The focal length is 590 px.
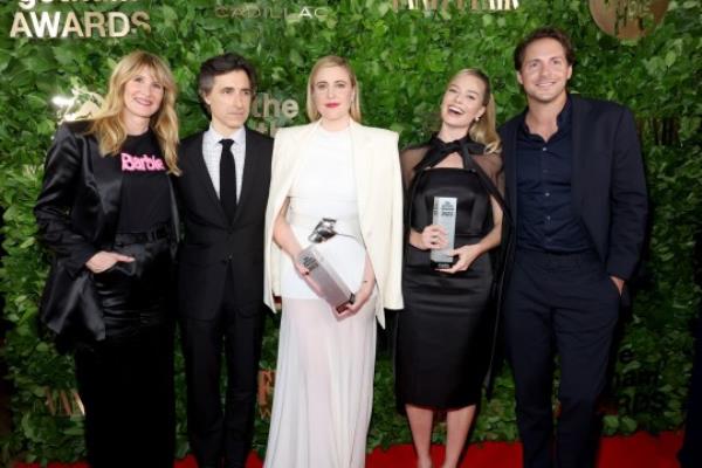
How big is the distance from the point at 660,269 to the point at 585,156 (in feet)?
4.33

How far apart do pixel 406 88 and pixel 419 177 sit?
647 mm

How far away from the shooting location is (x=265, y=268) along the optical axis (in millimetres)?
2932

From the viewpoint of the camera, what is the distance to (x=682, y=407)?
3.71 metres

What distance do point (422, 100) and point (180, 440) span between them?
2.42m

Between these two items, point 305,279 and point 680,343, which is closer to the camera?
point 305,279

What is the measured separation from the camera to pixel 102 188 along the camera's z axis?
2.59 metres

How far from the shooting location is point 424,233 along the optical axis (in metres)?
2.77

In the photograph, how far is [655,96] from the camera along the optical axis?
344 centimetres

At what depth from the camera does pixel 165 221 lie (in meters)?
2.77

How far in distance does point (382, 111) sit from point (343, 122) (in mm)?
517

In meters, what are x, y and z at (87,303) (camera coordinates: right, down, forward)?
(-1.18, 0.31, 2.64)

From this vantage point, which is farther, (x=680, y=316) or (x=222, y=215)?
(x=680, y=316)

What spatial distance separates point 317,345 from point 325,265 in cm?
41

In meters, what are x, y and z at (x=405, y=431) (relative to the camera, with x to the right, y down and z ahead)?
(0.33, 1.20, 3.59)

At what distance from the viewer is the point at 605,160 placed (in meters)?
2.71

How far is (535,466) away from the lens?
3.06 m

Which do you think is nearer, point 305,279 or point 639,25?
point 305,279

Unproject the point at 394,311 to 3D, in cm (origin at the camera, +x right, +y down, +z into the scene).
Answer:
(23, 41, 308)

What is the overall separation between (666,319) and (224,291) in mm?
2657

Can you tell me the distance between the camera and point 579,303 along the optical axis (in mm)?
2770
